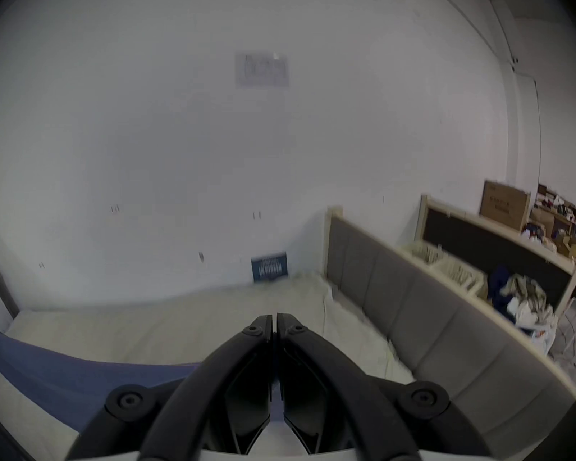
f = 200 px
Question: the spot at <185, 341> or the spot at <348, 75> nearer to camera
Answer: the spot at <185, 341>

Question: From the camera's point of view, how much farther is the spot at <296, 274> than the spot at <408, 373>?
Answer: about 0.585 m

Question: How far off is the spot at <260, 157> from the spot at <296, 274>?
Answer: about 0.582 m

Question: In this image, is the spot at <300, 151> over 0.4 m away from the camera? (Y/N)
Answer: Y

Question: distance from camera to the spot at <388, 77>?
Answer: about 0.846 m

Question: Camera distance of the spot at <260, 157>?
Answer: about 0.791 m

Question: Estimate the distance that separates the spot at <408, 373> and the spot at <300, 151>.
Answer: about 0.902 m

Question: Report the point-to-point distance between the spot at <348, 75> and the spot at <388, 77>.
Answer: about 0.298 m

